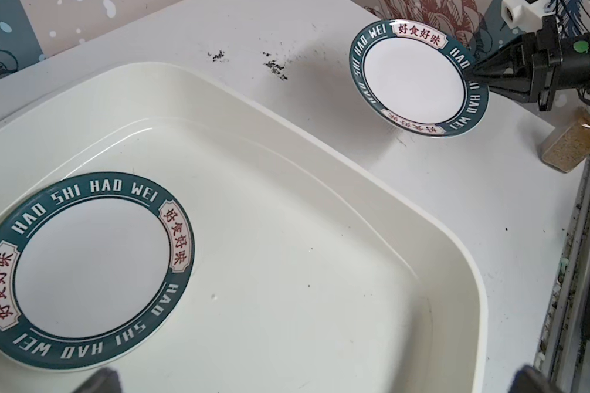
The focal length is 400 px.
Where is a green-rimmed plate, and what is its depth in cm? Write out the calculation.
Pixel: (83, 273)
Opposite edges: (29, 197), (138, 343)
Apparent span = sqrt((138 - 29)^2 + (343 - 197)^2) = 182 px
Actual span ≈ 17.9 cm
Depth = focal length * actual span / apparent span = 400 * 17.9 / 182 = 39.3 cm
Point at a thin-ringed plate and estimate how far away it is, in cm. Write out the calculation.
Pixel: (407, 60)
Opposite edges: (352, 45), (484, 111)
Apparent span = sqrt((484 - 352)^2 + (111 - 45)^2) = 148 px
Actual span ≈ 17.8 cm
Depth = focal length * actual span / apparent span = 400 * 17.8 / 148 = 48.1 cm
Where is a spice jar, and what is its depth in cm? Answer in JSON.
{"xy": [583, 133], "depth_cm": 58.3}
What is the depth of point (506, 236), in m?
0.533
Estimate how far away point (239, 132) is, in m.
0.475
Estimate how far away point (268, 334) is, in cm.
39.1
